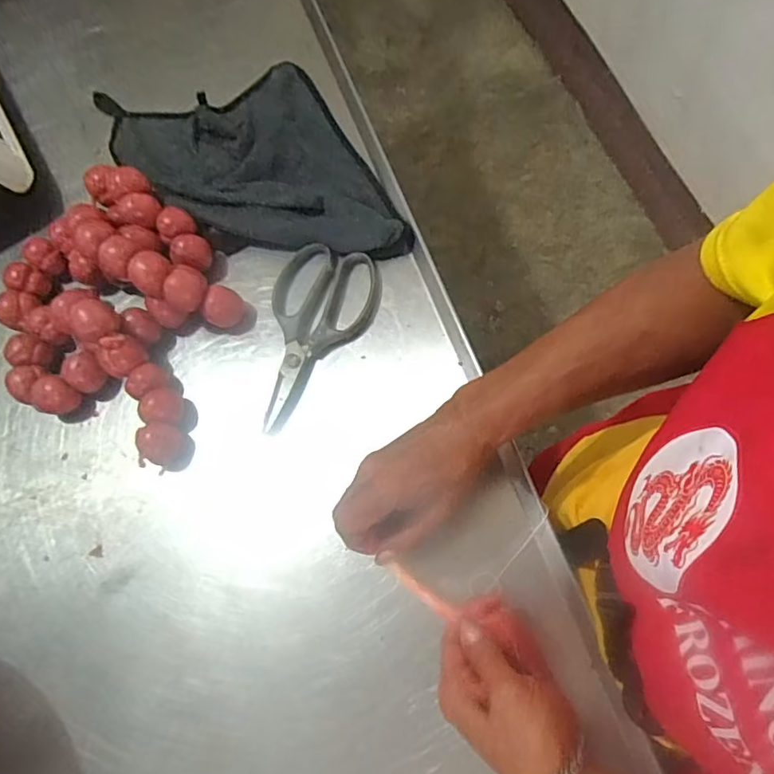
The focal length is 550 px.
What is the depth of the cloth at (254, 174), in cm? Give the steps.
Edge pixels: (94, 93), (413, 244)
Actual span ≈ 35.6 cm
Span in the image = √((413 - 94)² + (244 - 93)²) = 353 px
Depth = focal length × actual span / span in the image = 550 × 35.6 / 353 = 55.5 cm
